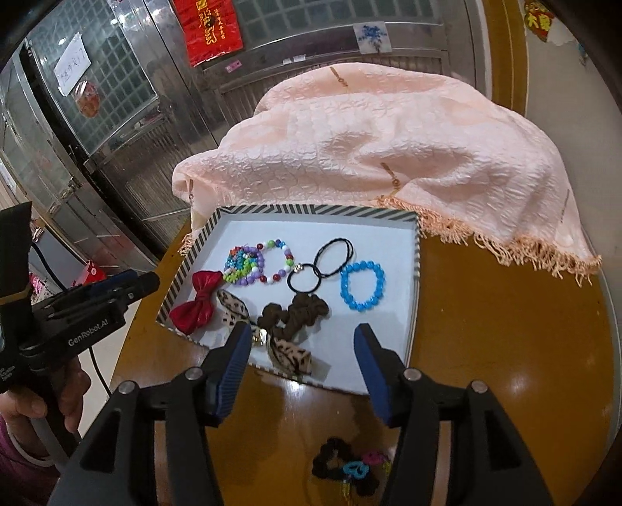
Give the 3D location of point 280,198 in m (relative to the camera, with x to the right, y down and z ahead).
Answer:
(-0.037, -0.120, 0.416)

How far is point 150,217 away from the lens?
3.625 ft

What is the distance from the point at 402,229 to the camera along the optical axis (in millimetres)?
311

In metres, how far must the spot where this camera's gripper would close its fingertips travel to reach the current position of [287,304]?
0.17

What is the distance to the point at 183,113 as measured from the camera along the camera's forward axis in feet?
1.91

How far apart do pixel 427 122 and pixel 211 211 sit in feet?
1.28

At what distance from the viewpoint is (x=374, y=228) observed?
1.070ft

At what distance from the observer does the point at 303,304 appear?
270 mm

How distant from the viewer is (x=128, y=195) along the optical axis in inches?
38.45

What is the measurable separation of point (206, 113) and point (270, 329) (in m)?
0.68

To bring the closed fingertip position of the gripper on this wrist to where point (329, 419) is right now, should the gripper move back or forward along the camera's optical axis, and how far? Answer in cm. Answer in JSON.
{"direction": "forward", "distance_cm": 7.9}

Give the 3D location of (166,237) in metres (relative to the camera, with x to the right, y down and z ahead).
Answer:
(-0.790, -0.169, 1.242)

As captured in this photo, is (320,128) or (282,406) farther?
(320,128)

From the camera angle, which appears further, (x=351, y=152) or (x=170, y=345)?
(x=351, y=152)

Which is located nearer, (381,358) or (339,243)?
(381,358)

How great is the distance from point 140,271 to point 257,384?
72.55 inches

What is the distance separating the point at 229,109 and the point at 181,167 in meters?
0.30

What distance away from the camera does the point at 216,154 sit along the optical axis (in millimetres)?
375

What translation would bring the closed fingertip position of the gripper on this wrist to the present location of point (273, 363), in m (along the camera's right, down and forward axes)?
(-0.031, 0.068, 0.110)

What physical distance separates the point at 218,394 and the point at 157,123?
910 mm

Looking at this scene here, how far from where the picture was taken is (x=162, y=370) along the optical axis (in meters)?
0.29

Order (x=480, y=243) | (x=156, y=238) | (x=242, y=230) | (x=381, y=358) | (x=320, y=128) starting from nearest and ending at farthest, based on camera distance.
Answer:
1. (x=381, y=358)
2. (x=480, y=243)
3. (x=320, y=128)
4. (x=242, y=230)
5. (x=156, y=238)

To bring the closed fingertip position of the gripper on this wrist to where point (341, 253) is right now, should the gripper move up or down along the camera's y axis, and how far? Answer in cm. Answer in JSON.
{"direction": "up", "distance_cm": 5.3}

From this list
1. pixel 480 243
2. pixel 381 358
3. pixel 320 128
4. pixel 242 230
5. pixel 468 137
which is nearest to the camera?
pixel 381 358

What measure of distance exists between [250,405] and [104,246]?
195.4 centimetres

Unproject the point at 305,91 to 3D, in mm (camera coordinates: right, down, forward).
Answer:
(10, -400, 440)

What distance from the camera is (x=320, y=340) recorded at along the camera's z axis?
0.26 meters
